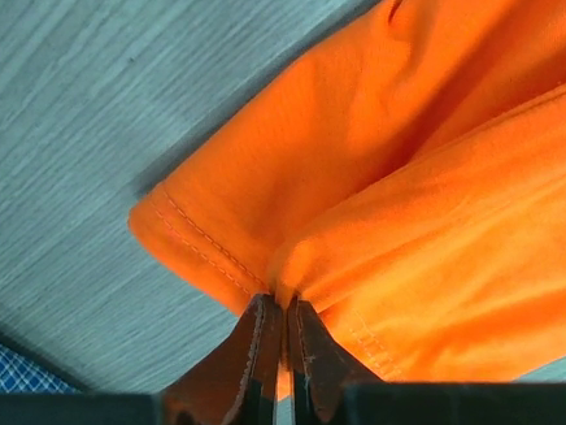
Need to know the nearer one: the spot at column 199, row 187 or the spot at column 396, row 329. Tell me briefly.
Pretty sure it's the spot at column 199, row 187.

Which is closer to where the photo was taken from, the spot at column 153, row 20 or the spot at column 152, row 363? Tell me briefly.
The spot at column 153, row 20 is closer to the camera.

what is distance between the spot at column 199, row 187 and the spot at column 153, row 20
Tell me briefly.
Just about 4.9cm.

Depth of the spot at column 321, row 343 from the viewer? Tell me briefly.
About 10.0cm.

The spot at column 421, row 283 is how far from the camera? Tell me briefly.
It's about 18.9cm away.

